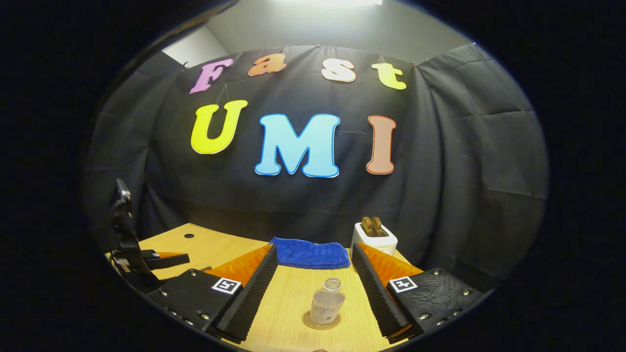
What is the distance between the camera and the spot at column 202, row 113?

The camera is 23 inches from the spot at column 202, row 113.

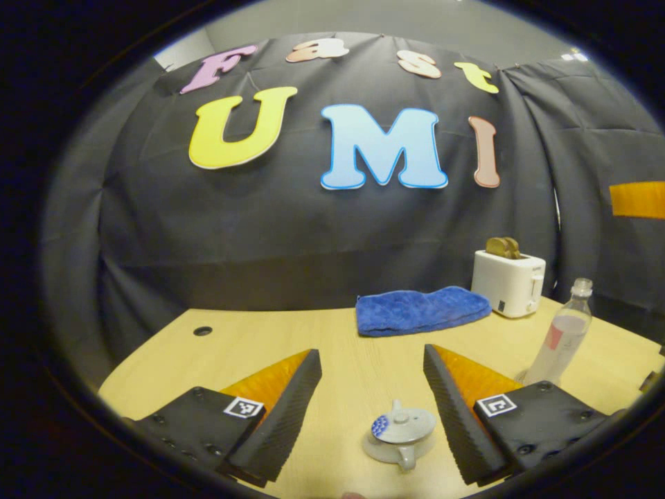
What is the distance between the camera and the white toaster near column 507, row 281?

The camera is 16 inches from the white toaster near column 507, row 281.

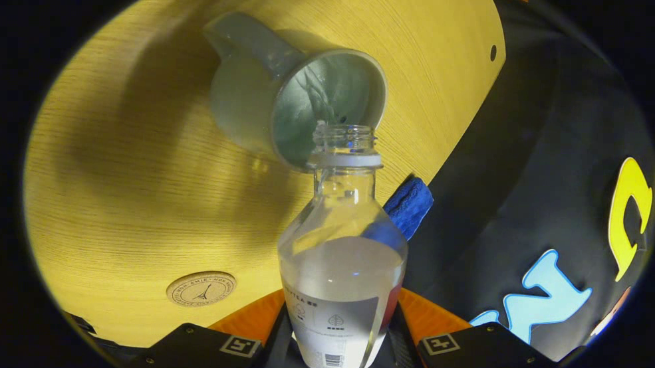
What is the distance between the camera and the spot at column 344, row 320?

The camera is 3 inches from the spot at column 344, row 320.

